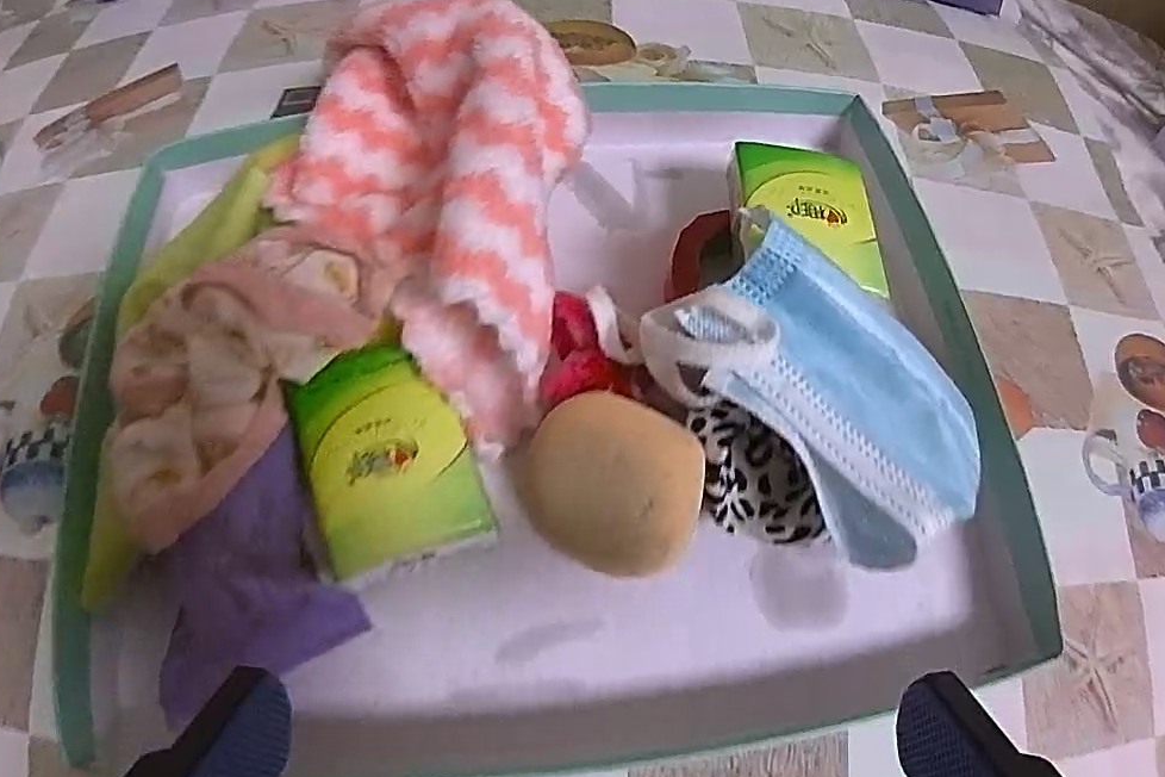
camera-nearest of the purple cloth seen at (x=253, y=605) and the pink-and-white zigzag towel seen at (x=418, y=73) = purple cloth
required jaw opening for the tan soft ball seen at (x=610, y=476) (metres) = 0.05
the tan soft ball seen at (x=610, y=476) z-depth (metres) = 0.19
